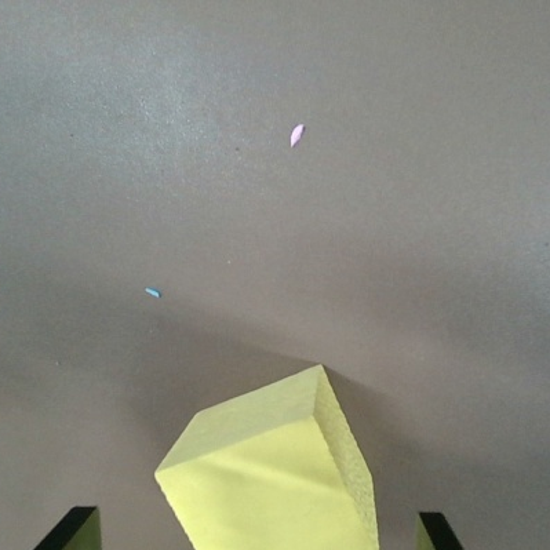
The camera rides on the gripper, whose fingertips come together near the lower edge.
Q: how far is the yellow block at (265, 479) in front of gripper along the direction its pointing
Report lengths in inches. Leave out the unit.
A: 1.0
